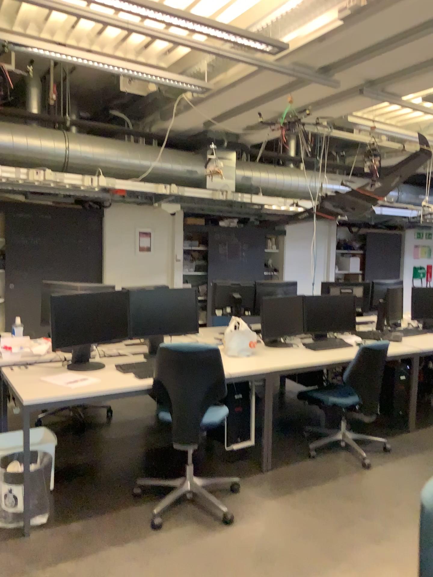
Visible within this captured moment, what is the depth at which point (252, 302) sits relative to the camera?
4836 millimetres

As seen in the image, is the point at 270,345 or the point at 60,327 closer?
the point at 60,327

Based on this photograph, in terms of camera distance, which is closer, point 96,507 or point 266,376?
point 96,507

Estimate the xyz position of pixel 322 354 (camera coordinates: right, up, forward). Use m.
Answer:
(0.81, -0.52, 3.73)

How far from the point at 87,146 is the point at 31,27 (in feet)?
4.74

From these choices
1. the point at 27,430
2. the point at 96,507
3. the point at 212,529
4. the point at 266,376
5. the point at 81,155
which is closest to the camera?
the point at 212,529

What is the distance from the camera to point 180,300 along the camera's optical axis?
3621 mm

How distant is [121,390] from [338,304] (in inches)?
96.7

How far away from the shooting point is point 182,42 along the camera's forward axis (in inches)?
116

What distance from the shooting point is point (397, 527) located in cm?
266

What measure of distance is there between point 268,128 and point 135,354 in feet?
9.06

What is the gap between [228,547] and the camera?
246 cm

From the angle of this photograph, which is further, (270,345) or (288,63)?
(270,345)

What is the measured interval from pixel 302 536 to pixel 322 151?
2964 millimetres

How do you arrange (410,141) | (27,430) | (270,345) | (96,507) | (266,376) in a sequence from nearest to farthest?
(96,507), (27,430), (266,376), (410,141), (270,345)

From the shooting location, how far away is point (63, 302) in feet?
9.94

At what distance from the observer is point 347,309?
4.53m

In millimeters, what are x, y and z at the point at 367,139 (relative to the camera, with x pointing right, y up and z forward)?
(1207, 1183, 3869)

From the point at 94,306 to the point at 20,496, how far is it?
1.19 m

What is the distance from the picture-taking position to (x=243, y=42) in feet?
9.73

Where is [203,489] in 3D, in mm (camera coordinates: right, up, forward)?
(-90, -1266, 3010)

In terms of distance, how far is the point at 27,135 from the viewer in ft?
14.7

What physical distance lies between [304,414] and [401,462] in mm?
1078
